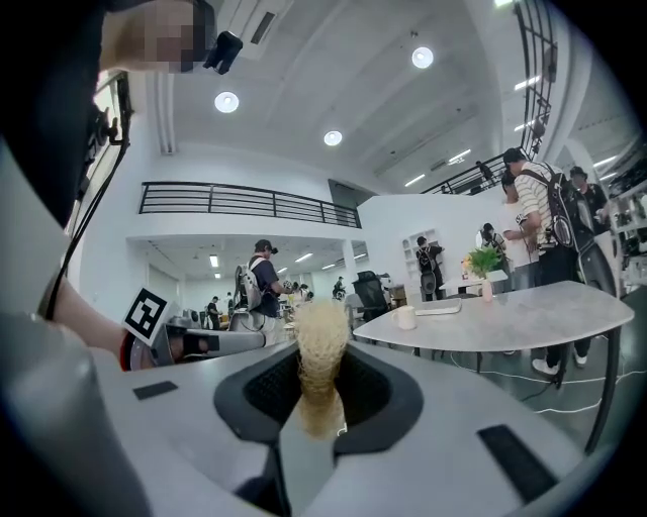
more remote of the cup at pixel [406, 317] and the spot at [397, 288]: the spot at [397, 288]
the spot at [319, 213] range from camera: 4.39 meters
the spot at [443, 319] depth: 0.59 meters
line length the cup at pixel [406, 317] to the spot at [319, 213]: 4.17 meters
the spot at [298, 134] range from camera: 4.16 meters
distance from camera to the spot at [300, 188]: 4.25 meters
